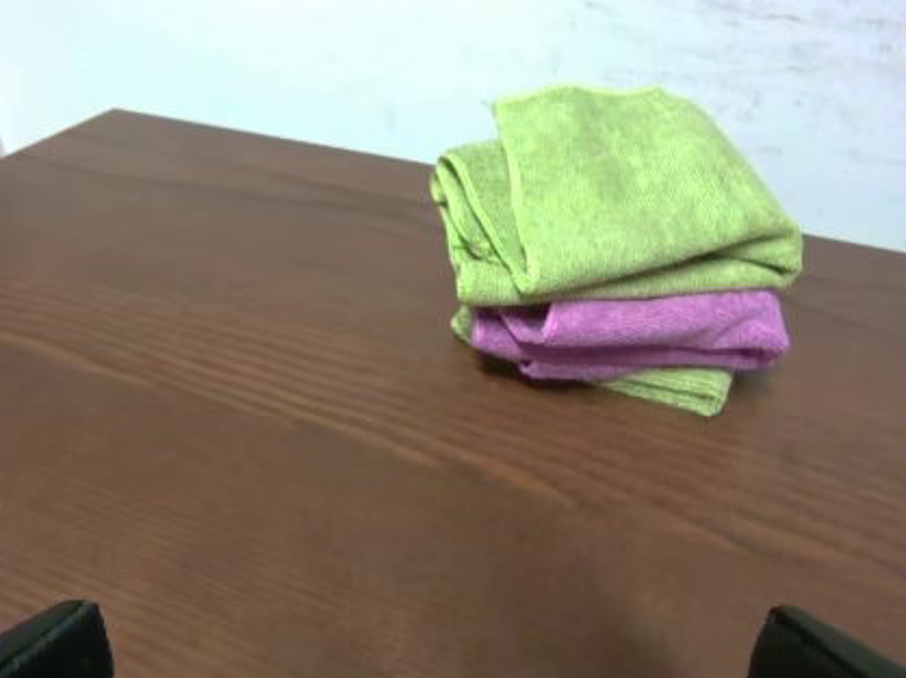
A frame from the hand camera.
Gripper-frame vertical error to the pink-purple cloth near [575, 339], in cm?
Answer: 4.8 cm down
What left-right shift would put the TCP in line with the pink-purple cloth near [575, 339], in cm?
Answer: 7.0 cm to the right
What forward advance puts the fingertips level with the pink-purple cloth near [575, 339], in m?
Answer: About 0.230 m
